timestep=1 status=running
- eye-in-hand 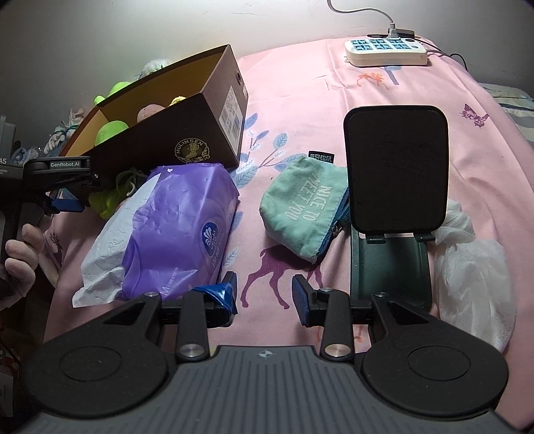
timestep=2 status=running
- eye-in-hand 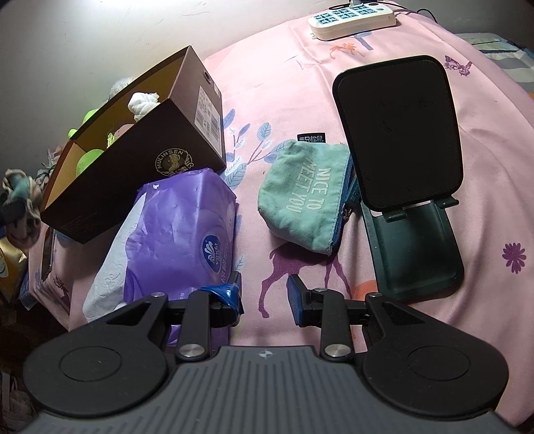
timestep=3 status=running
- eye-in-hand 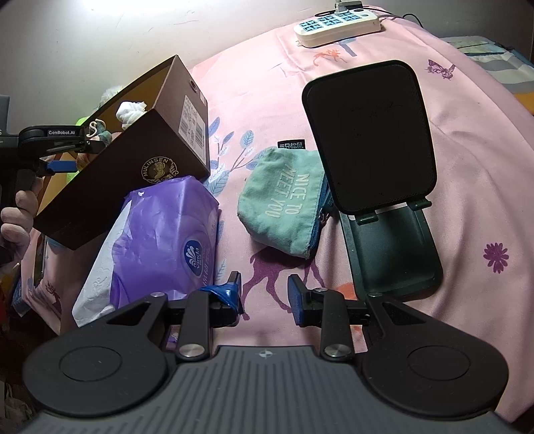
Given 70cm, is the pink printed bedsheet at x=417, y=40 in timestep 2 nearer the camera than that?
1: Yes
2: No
1: Yes
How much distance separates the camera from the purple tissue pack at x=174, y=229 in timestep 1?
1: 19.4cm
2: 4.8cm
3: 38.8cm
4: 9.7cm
1: 19.4cm
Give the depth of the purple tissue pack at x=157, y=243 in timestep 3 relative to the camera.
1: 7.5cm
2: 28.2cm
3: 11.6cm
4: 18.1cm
4: 18.1cm
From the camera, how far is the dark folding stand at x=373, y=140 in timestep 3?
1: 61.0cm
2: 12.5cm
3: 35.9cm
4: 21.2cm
2: 12.5cm
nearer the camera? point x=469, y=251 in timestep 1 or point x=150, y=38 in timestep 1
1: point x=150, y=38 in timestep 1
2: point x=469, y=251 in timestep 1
2: point x=469, y=251 in timestep 1
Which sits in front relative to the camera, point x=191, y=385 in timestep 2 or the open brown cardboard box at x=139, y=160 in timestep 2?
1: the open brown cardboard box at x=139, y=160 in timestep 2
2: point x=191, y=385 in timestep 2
2: point x=191, y=385 in timestep 2
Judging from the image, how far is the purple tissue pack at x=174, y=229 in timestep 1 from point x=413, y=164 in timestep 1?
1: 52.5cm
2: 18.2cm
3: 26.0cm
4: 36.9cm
2: 18.2cm
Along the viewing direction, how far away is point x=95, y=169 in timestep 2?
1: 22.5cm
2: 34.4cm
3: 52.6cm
1: 22.5cm
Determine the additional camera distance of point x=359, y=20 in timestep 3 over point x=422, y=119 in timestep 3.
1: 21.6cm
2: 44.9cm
1: 21.6cm
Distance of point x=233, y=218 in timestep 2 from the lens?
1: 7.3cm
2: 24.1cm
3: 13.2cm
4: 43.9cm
2: 24.1cm
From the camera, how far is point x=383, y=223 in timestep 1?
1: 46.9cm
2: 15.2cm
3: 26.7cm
2: 15.2cm
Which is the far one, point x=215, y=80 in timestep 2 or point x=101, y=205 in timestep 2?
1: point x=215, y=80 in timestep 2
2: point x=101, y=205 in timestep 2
1: point x=215, y=80 in timestep 2
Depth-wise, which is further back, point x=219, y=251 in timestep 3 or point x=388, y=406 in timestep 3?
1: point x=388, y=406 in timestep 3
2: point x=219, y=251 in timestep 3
2: point x=219, y=251 in timestep 3
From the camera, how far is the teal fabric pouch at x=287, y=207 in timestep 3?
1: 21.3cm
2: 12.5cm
1: 21.3cm
